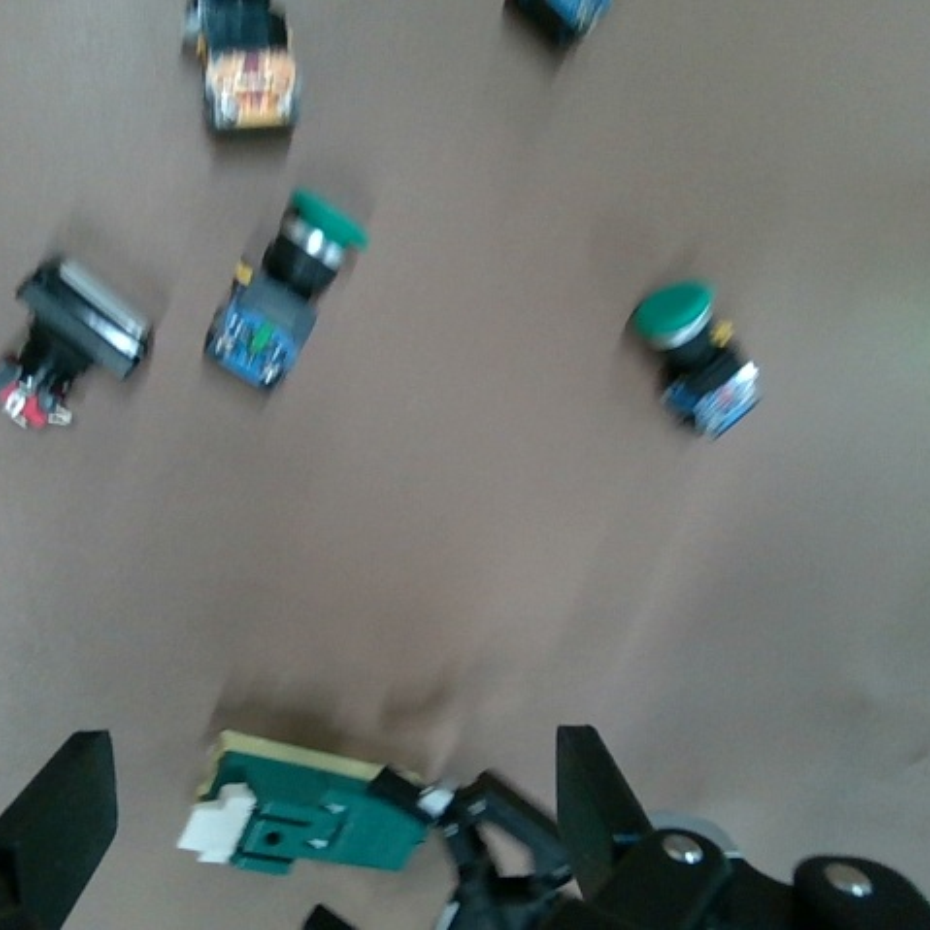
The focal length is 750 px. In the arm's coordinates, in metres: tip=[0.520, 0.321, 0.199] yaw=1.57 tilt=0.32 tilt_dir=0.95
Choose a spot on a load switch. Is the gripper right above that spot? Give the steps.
Load switch: at (313, 824)
Going straight down, the gripper lands at: (244, 473)
Offset right in the picture ≈ 0.017 m
Offset up in the picture ≈ -0.169 m
Picture right, in the arm's axes = (cos(yaw), sin(yaw)) = (cos(1.57), sin(1.57)) = (0.001, 1.000)
Picture up, in the arm's axes = (-sin(yaw), cos(yaw)) = (-1.000, 0.001)
Move = offset right * picture right + offset up * picture up = 0.017 * (0.001, 1.000) + (-0.169) * (-1.000, 0.001) = (0.169, 0.017) m
Goal = tip + move = (0.520, 0.321) + (0.169, 0.017) = (0.689, 0.338) m
Length of the move = sqrt(0.169^2 + 0.017^2) = 0.170 m
Lined up (within 0.02 m)? 0.170 >= 0.02, so no
